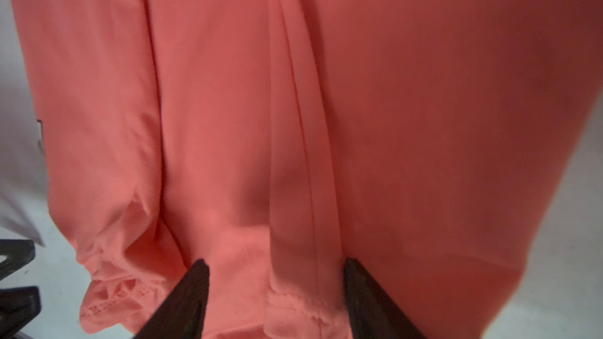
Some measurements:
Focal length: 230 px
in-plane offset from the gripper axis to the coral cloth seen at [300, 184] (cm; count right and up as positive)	[1.1, 3.1]
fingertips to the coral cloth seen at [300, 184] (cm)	3.5
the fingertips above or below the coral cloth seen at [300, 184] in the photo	below
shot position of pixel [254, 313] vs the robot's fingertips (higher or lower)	lower
